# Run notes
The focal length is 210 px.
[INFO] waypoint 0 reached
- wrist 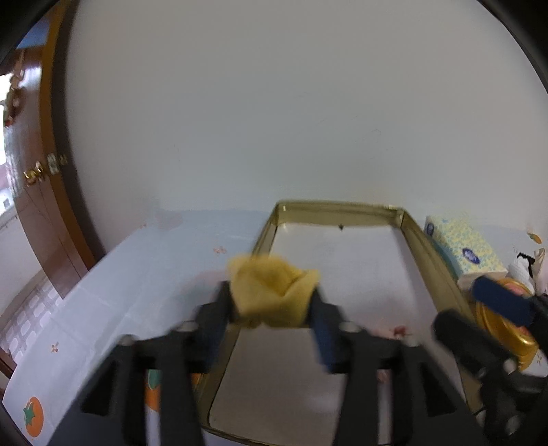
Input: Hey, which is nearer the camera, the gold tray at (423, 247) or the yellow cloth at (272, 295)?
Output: yellow cloth
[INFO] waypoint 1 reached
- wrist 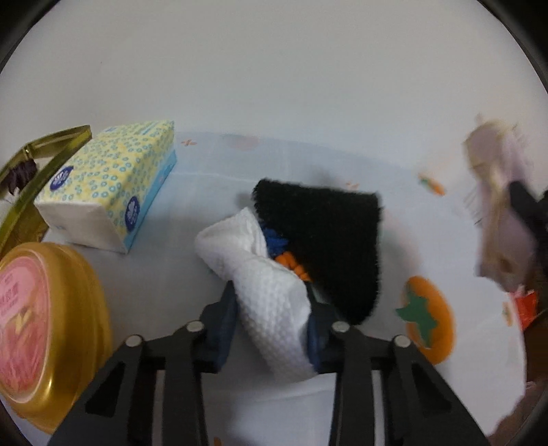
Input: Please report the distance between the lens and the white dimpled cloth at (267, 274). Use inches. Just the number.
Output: 3.9
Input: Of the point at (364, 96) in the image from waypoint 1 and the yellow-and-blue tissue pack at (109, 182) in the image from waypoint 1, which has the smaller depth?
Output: yellow-and-blue tissue pack at (109, 182) in the image from waypoint 1
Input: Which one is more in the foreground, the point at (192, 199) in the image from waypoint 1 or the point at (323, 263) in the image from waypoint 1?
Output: point at (323, 263) in the image from waypoint 1
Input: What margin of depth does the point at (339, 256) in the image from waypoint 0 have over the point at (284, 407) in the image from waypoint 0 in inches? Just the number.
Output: 5.5
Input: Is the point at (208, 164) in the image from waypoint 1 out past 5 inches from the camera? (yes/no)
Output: Yes.
